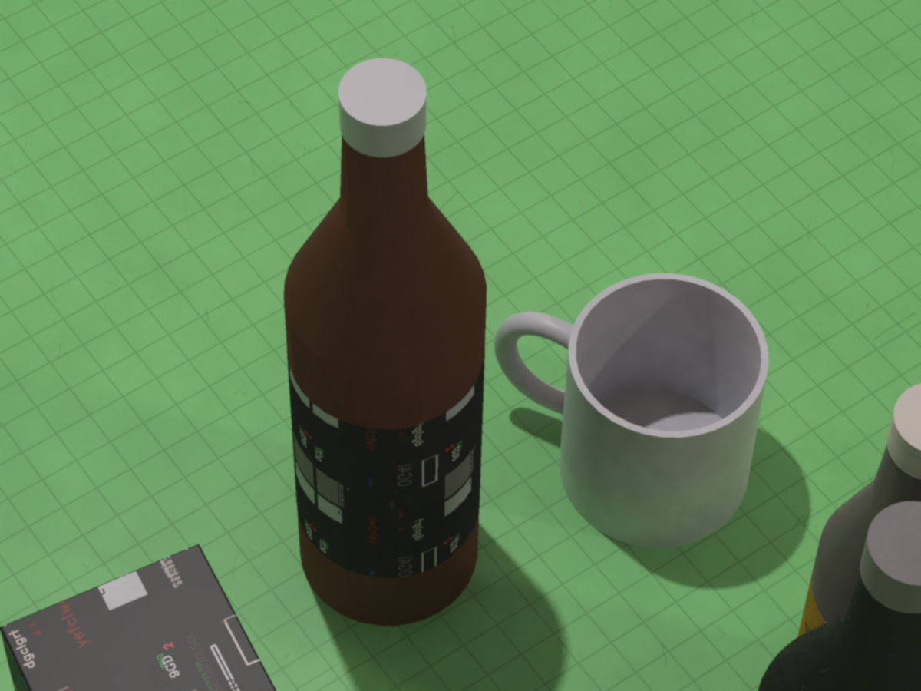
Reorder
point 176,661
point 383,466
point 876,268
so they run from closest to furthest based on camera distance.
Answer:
point 176,661 → point 383,466 → point 876,268

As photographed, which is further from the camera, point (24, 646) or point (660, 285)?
point (660, 285)

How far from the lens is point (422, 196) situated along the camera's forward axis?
1.00 meters

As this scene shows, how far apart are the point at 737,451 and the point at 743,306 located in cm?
6.0

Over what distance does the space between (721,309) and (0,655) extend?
33.3 cm

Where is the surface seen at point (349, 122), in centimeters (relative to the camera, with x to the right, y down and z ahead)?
(-3.8, -7.6, 96.5)

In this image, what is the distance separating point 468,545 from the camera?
3.863 feet

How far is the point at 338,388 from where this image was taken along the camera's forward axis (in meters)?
1.05

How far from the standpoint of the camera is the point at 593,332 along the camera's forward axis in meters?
1.20

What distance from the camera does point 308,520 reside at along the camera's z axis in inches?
45.56

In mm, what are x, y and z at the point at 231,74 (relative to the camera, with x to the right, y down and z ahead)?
(-110, -130, 1364)

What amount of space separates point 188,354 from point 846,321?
0.973 feet

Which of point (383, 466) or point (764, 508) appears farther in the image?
point (764, 508)

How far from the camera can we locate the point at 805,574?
1209 millimetres

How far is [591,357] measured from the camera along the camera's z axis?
1214mm

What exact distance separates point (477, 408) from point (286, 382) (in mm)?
182

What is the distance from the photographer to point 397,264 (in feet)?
3.33

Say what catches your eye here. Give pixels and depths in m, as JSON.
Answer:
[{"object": "mug", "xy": [655, 381], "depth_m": 1.253}]
